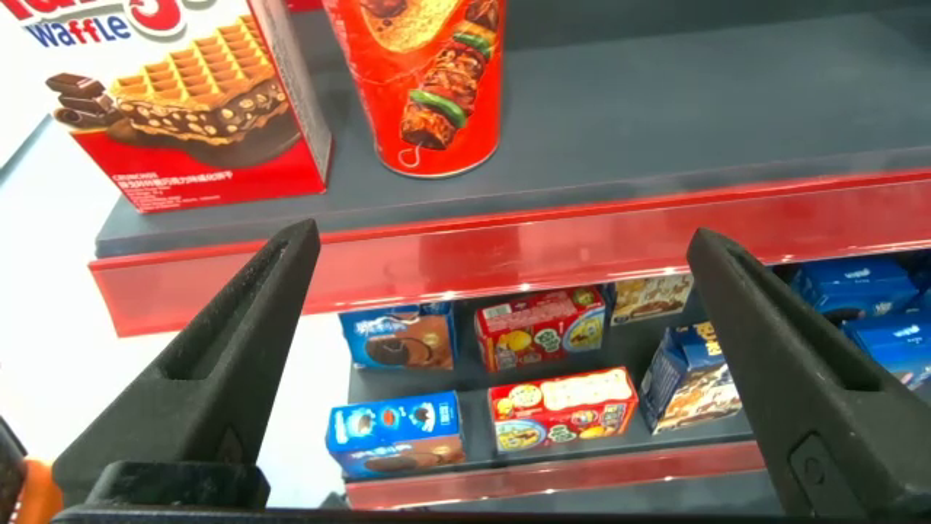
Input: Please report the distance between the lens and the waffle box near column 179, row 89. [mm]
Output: roughly 195 millimetres
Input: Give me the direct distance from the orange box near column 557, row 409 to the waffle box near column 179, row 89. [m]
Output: roughly 0.391 metres
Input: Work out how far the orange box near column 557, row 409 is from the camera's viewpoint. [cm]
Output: roughly 45.3 centimetres
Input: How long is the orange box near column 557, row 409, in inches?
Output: roughly 5.5 inches
